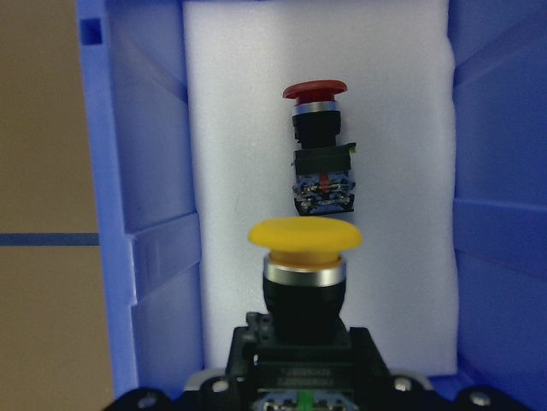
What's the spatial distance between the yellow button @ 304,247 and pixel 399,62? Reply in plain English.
Between the yellow button @ 304,247 and pixel 399,62, the distance is 16.7 centimeters.

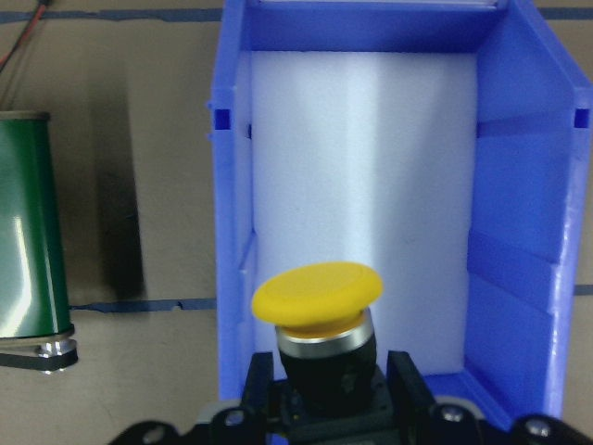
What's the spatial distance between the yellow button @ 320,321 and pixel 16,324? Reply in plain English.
Between the yellow button @ 320,321 and pixel 16,324, the distance is 27.1 centimeters.

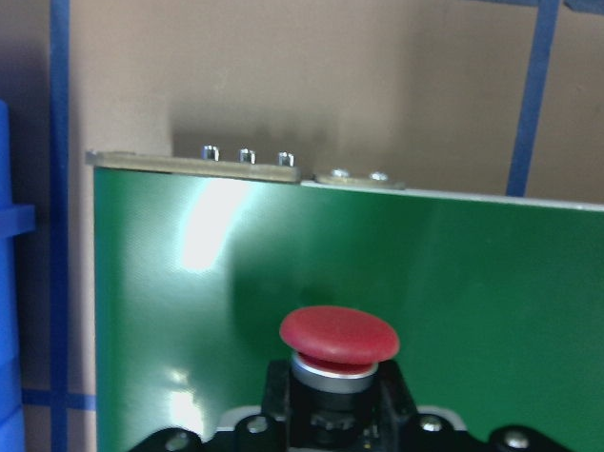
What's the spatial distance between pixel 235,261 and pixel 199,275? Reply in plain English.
Between pixel 235,261 and pixel 199,275, the distance is 1.6 centimeters.

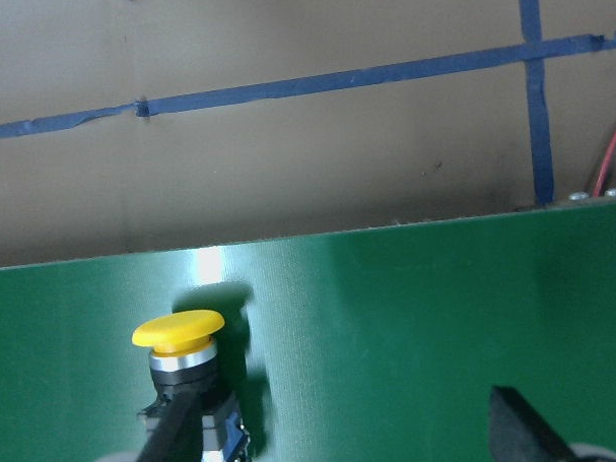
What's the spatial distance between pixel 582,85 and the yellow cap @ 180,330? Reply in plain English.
Between pixel 582,85 and the yellow cap @ 180,330, the distance is 24.4 centimeters.

